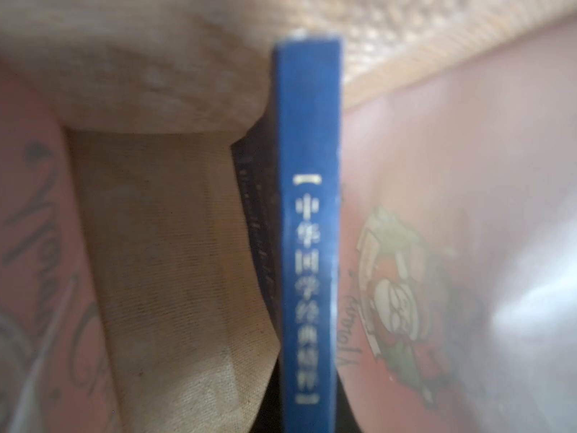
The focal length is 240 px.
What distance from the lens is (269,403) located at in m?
0.066

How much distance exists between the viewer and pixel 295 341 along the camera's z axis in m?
0.048

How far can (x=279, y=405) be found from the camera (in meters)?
0.065

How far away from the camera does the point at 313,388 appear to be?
0.051 meters

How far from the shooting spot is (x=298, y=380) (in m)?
0.051

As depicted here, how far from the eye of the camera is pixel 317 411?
0.052 metres

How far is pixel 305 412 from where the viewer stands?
0.052 meters
